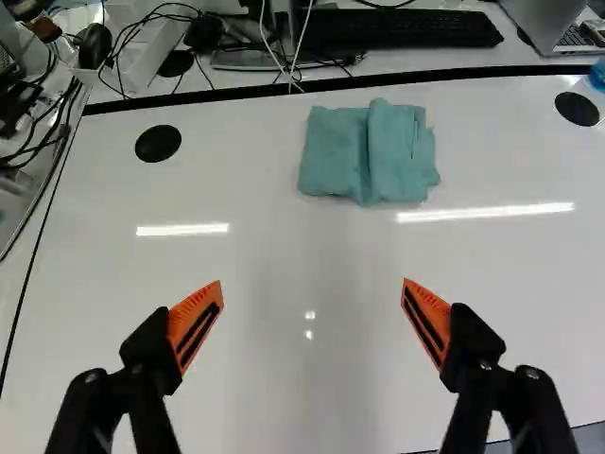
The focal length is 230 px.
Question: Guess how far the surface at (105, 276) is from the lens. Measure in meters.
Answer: 0.339m

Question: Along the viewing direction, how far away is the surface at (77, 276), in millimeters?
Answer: 338mm

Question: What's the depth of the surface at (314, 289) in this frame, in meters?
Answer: 0.325m

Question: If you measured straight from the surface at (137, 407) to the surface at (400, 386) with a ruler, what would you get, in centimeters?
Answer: 28.7cm

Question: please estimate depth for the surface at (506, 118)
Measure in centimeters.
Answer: 42.2cm

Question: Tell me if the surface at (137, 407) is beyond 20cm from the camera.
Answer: Nope

